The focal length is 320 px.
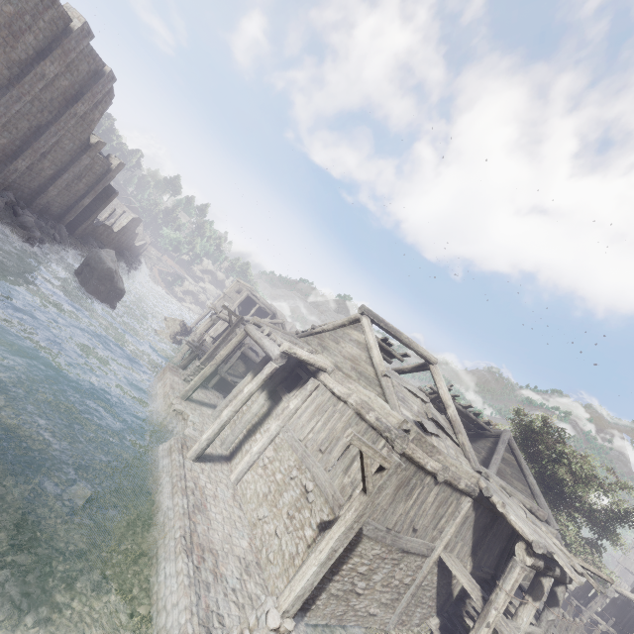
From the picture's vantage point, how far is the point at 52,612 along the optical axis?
5.74 metres

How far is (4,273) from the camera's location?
16984 millimetres

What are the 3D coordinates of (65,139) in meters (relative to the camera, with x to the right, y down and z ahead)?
(-20.18, -14.29, 25.47)

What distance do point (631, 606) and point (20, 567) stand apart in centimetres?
4061

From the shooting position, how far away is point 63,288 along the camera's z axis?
73.3 feet

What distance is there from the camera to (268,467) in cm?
1178

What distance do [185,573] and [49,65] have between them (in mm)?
28260

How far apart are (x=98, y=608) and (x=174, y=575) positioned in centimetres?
143

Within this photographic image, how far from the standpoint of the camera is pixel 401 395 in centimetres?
1058

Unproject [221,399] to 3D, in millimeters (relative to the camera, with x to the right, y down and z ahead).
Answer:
(-5862, 5072, 19438)

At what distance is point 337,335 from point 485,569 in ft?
37.2

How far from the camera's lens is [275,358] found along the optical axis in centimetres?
1212

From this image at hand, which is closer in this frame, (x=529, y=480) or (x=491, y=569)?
(x=491, y=569)

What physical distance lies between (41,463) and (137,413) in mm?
5953

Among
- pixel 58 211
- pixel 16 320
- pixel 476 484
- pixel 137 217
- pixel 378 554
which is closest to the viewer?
pixel 378 554

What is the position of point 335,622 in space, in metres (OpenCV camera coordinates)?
(0.55, 9.18, 9.52)

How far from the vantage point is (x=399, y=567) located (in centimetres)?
1034

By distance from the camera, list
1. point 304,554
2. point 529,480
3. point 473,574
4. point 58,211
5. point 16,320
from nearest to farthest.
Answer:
point 304,554 < point 473,574 < point 16,320 < point 529,480 < point 58,211

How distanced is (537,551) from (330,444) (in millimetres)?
6770

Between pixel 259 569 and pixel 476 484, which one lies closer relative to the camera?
pixel 259 569

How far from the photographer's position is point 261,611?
608 centimetres

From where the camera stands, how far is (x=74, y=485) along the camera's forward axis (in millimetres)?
8367

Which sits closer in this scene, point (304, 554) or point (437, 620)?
point (304, 554)
